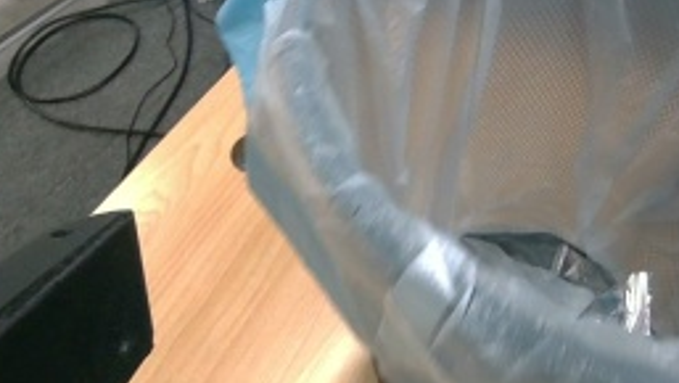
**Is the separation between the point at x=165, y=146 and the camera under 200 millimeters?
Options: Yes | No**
No

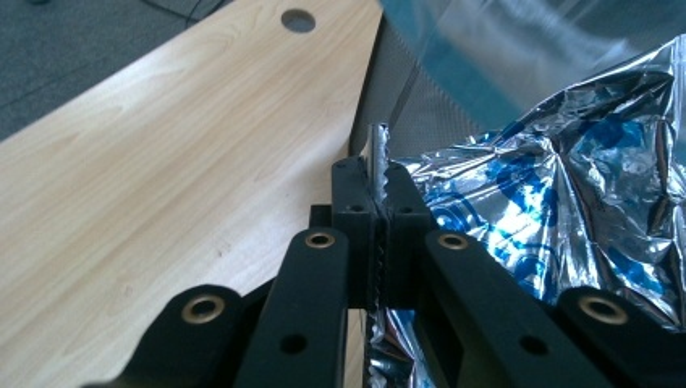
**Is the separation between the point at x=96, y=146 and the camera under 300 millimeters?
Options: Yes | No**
No

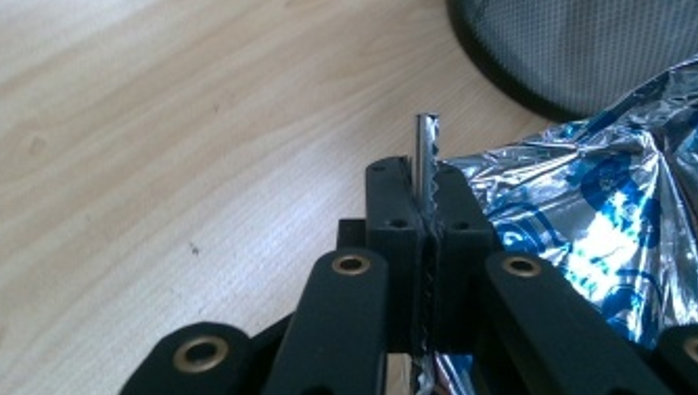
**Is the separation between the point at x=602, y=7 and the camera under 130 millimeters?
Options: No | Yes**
No

